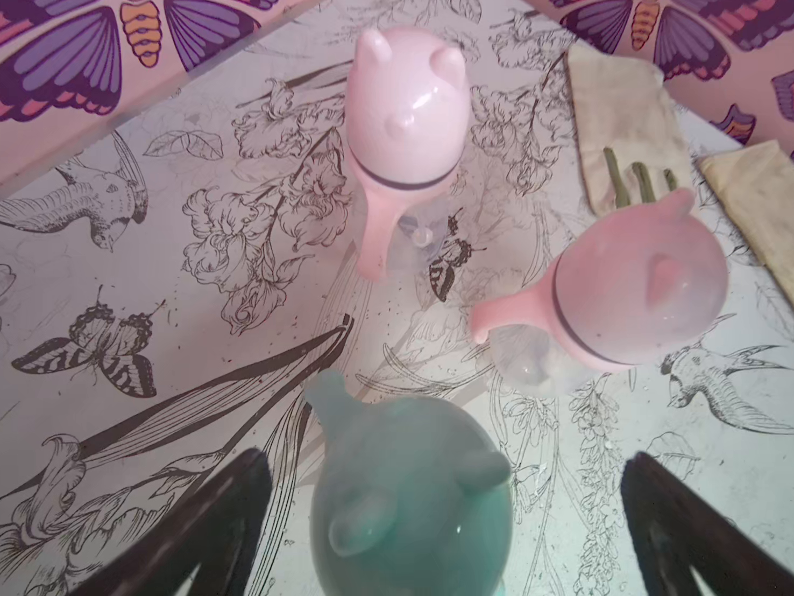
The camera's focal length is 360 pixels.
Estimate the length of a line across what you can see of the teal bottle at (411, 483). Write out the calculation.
Actual size ~ 5.8 cm
Edges: (317, 483), (510, 483)
Apparent size = 510 - 317 = 193 px
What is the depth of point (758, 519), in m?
0.29
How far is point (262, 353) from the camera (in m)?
0.28
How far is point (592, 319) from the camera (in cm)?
16.7
